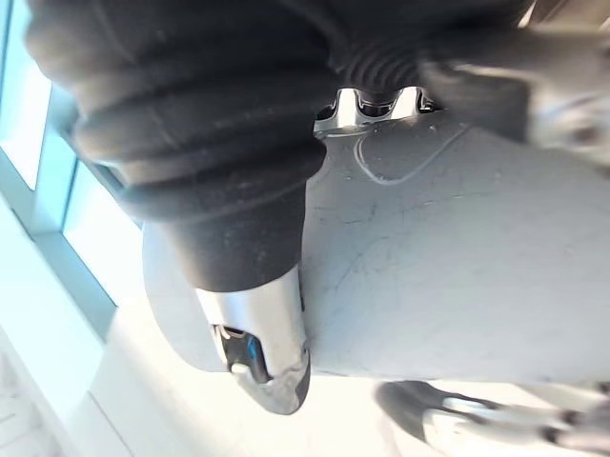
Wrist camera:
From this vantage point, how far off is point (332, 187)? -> Its depth is about 8.1 cm.
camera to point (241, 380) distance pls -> Its depth is about 7.3 cm.
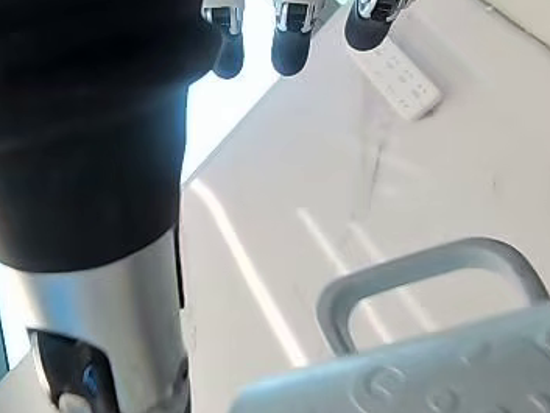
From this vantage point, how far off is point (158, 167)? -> Its depth is about 6.1 cm.
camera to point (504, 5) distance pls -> Its depth is about 64.6 cm.
